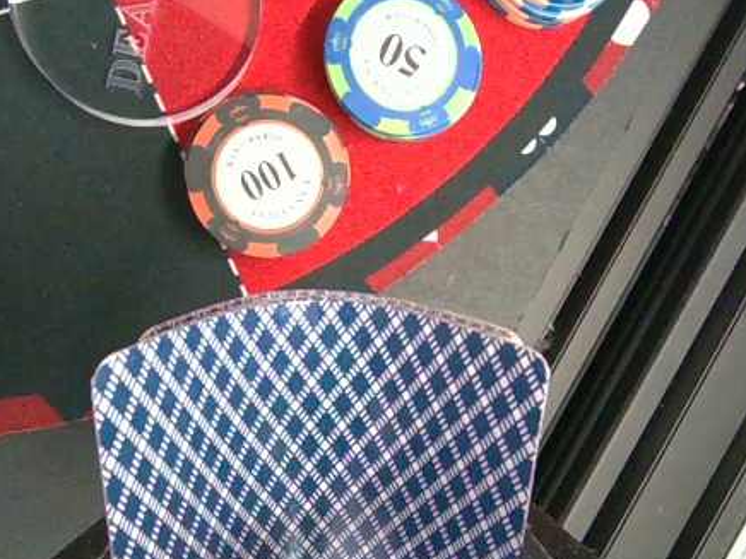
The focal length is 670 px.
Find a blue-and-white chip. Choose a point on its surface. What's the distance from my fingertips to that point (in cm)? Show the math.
Where the fingertips would meet: pixel (329, 533), depth ≈ 9.6 cm
Blue-and-white chip: pixel (401, 53), depth ≈ 16.8 cm
Ahead = object depth − fingertip depth = 16.8 − 9.6 = 7.2 cm
Right of the fingertips ≈ 1.8 cm
Down from the fingertips ≈ -9.6 cm
Total distance = √(ahead² + right² + down²) = √(7.2² + 1.8² + (-9.6)²) = 12.1 cm
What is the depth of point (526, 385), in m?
0.076
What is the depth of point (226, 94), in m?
0.173
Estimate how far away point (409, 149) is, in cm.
18.4
